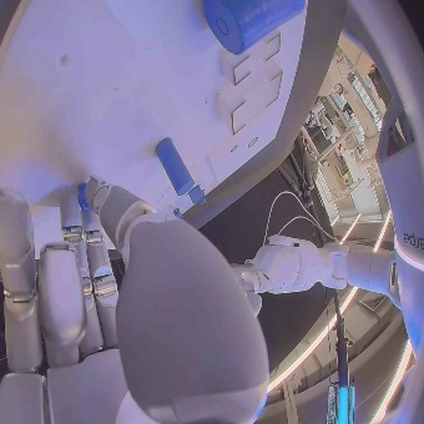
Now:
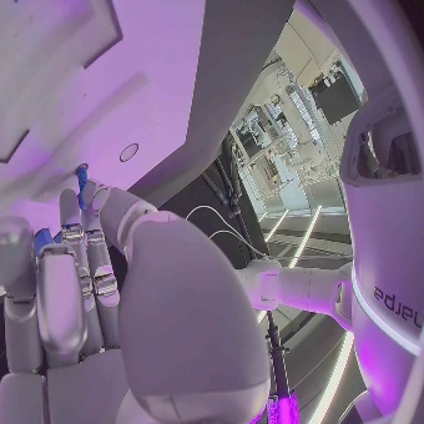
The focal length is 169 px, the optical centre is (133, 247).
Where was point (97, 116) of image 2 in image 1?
[250, 121]
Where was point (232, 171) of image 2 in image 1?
[304, 165]
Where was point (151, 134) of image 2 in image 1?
[262, 132]
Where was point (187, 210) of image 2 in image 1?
[266, 200]
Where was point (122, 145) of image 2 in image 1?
[251, 137]
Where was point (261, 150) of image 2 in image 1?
[330, 145]
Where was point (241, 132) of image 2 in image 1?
[308, 126]
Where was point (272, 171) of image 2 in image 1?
[343, 169]
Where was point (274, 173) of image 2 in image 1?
[345, 171]
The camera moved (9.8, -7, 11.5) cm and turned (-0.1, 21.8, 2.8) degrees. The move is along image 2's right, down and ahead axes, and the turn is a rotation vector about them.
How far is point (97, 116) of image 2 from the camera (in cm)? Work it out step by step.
Same point in image 1: (250, 121)
Lens distortion: too large to triangulate
Depth ≈ 9.6 cm
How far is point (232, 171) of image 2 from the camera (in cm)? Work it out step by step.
Same point in image 1: (304, 165)
Lens distortion: too large to triangulate
Depth ≈ 57.7 cm
